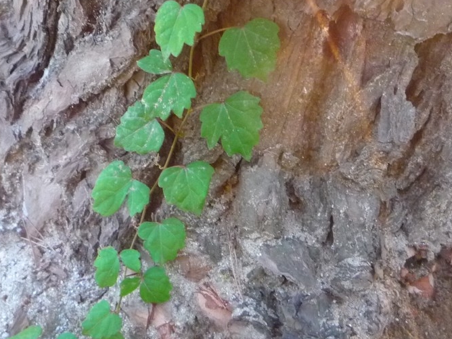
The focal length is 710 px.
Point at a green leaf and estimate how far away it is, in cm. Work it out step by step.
Location: (233, 124)
Endpoints: (207, 145), (259, 103)
Apparent span = √((259 − 207)² + (145 − 103)²) = 67 px
Real span ≈ 4.9 cm
Depth = focal length × real span ÷ apparent span = 710 × 4.9 ÷ 67 = 51.9 cm
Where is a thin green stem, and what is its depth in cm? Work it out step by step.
Location: (164, 167)
Endpoints: (130, 247), (191, 107)
Apparent span = √((191 − 130)² + (247 − 107)²) = 153 px
Real span ≈ 12.0 cm
Depth = focal length × real span ÷ apparent span = 710 × 12.0 ÷ 153 = 55.7 cm
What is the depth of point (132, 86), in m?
0.565
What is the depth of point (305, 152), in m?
0.558
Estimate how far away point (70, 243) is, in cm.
65.5
